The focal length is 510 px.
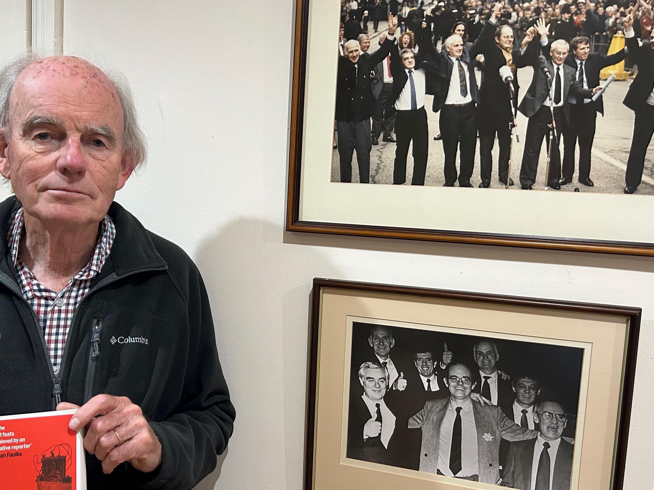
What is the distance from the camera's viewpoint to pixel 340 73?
977mm

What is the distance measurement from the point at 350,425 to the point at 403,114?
2.05ft

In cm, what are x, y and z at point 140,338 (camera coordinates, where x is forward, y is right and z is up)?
(92, -34, -17)

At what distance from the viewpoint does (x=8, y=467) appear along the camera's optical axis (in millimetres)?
706

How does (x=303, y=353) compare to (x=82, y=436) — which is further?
(x=303, y=353)

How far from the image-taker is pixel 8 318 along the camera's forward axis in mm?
845

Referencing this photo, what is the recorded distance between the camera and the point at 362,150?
38.6 inches

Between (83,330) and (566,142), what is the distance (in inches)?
35.5

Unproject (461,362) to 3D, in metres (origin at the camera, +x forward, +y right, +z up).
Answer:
(0.97, 0.25, -0.22)

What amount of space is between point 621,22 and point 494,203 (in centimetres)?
35

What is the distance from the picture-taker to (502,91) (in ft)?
2.99

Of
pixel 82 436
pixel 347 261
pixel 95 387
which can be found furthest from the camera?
pixel 347 261

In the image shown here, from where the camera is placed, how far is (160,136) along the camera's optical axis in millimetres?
1092

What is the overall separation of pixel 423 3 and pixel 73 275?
2.67 feet

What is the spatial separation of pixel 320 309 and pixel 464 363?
0.29 m

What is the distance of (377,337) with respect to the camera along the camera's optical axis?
3.32 feet

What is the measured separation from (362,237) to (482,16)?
449 mm

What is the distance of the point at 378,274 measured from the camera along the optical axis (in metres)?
1.01

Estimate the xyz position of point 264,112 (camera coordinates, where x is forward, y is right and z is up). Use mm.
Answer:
(1033, -128, 270)

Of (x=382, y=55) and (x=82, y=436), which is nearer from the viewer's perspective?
(x=82, y=436)

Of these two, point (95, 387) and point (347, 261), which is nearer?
point (95, 387)

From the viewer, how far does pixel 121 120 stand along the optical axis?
90cm

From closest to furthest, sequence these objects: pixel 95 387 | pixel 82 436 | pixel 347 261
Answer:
1. pixel 82 436
2. pixel 95 387
3. pixel 347 261
